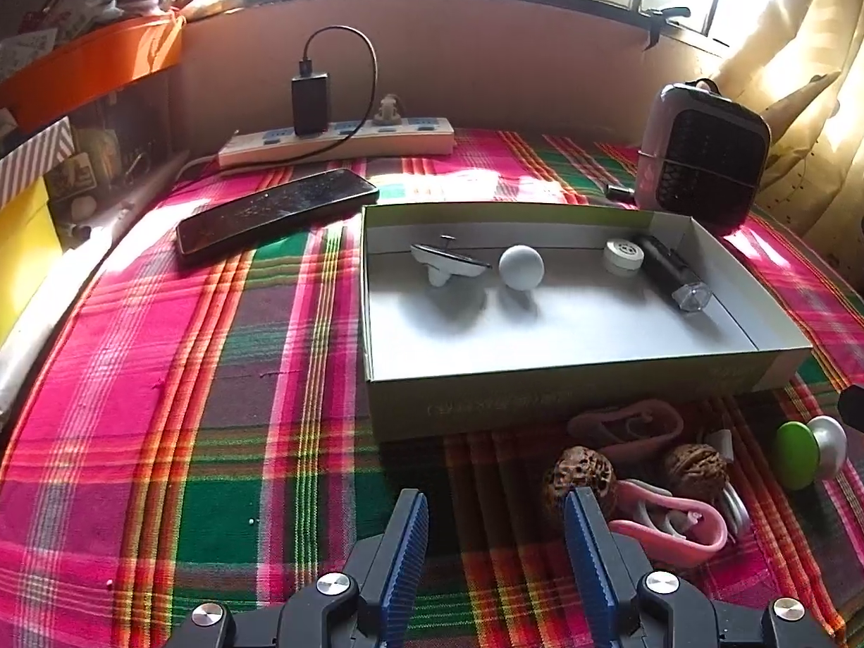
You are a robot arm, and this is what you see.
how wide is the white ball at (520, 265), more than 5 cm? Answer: Nope
